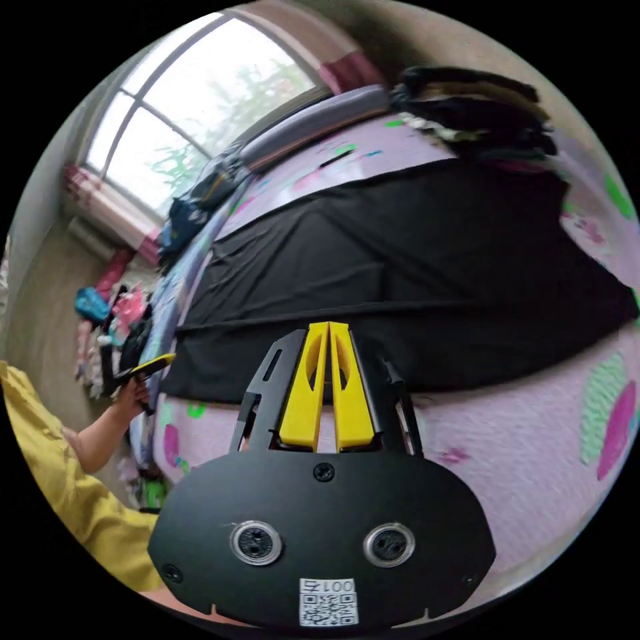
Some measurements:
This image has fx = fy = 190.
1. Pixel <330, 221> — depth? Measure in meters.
Depth: 0.345 m.
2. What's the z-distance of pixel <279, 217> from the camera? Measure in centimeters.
Estimated at 47.1 cm.
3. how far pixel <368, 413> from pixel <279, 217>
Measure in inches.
21.5 in or so.
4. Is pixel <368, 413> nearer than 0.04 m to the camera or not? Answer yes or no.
No
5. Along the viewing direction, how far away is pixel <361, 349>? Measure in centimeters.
Its depth is about 9.5 cm.
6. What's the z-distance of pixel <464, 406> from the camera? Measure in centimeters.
I'd estimate 13.7 cm.
